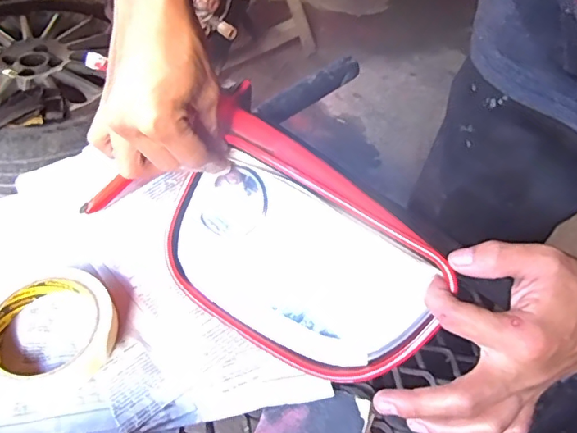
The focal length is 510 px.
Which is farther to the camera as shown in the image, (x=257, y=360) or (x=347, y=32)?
(x=347, y=32)

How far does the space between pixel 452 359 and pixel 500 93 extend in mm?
224

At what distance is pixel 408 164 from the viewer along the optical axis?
1.339 metres

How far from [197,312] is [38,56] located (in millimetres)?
1040

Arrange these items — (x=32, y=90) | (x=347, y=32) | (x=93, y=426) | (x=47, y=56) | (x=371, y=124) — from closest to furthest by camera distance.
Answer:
(x=93, y=426) < (x=32, y=90) < (x=47, y=56) < (x=371, y=124) < (x=347, y=32)

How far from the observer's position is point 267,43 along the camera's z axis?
1.458 meters

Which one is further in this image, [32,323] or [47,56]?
[47,56]

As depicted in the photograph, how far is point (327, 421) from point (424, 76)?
57.48 inches

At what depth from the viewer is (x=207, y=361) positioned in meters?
0.370

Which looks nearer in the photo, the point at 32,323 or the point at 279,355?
the point at 279,355

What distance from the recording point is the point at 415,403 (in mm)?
276

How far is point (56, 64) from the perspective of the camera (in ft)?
3.775

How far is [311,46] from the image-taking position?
164.1cm

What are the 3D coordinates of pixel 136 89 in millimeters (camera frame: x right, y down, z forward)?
(-85, -70, 279)

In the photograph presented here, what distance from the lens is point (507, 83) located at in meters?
0.431

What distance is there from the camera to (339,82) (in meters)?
0.653

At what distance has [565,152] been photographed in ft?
1.471

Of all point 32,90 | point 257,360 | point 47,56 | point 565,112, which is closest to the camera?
point 257,360

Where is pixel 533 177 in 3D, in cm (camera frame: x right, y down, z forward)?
(21.5, -3.4, 46.1)

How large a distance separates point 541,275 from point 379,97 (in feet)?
4.310

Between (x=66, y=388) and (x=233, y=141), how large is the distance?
21.1 centimetres

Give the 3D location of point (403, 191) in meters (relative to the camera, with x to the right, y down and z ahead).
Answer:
(0.280, -0.061, 1.264)

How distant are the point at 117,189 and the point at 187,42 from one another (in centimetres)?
13.4
